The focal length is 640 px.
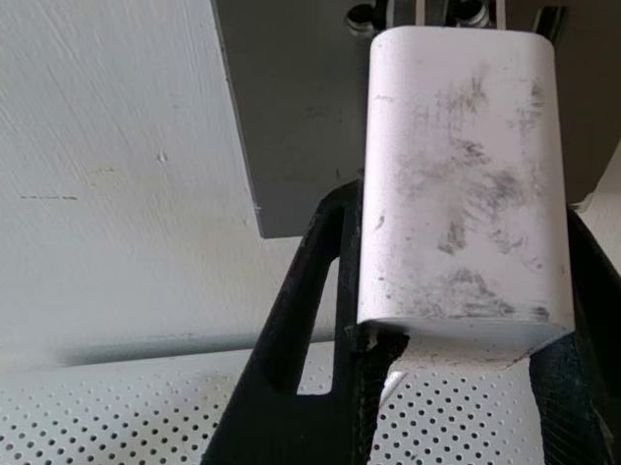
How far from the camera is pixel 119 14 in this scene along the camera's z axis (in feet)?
0.415

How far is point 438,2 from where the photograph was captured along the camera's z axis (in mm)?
113

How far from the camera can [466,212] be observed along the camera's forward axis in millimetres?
92

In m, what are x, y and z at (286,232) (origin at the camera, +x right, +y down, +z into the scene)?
(-0.006, 0.000, 0.170)

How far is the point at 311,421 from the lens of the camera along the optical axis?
0.252ft

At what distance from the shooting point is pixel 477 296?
88mm

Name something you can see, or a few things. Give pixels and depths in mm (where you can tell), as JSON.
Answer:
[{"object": "dark grey wall socket", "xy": [310, 17], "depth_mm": 115}, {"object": "white adapter", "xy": [461, 117]}]

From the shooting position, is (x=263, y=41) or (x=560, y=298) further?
(x=263, y=41)

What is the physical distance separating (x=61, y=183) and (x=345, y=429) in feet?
0.384

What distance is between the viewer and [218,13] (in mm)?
114

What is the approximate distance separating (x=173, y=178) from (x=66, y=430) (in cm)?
10.7

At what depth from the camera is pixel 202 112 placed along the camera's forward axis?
14.7cm

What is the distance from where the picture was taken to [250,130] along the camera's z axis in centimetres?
13.9

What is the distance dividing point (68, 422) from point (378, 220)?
0.169 m

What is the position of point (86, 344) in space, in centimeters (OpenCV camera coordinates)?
(-7.9, 4.0, 23.9)

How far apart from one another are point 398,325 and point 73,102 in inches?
3.68

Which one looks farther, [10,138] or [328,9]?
[10,138]
